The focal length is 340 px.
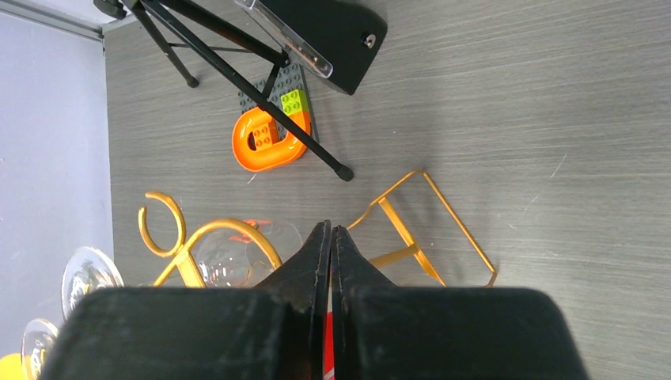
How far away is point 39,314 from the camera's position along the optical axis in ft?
2.388

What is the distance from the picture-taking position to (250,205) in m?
0.579

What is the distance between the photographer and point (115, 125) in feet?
2.479

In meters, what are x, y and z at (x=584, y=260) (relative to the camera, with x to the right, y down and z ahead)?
(0.264, 0.074, 0.362)

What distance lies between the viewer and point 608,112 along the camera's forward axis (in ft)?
1.135

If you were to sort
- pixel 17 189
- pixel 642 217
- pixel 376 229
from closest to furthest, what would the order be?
pixel 642 217 → pixel 376 229 → pixel 17 189

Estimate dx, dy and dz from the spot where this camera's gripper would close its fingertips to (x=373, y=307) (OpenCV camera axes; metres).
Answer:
(0.007, -0.006, -0.117)

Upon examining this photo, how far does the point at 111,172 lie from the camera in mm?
771

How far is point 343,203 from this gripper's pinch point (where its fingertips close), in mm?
345

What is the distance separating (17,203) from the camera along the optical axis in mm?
692

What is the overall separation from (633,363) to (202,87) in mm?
712

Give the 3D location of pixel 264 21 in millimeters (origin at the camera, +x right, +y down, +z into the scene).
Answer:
(-71, -165, 332)

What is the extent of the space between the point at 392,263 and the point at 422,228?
6.4cm

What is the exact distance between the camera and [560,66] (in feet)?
1.192

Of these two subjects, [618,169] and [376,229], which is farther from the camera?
[376,229]

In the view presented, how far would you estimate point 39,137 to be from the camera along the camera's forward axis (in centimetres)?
72.2

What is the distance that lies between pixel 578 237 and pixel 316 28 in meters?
0.360

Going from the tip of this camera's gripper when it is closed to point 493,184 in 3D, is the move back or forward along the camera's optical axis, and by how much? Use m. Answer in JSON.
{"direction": "forward", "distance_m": 0.251}

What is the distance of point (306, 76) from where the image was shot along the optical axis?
0.514m

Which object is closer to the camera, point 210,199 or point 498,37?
point 498,37

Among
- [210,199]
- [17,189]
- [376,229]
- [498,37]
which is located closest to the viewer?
[498,37]

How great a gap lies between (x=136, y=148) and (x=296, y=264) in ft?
2.496

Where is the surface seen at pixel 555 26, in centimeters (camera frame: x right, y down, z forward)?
(23.4, -17.7, 36.3)

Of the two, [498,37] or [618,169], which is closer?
[618,169]

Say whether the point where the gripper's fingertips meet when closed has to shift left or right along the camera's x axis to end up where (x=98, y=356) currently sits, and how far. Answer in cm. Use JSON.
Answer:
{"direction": "left", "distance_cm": 1.8}

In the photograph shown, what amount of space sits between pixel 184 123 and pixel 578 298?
2.180 ft
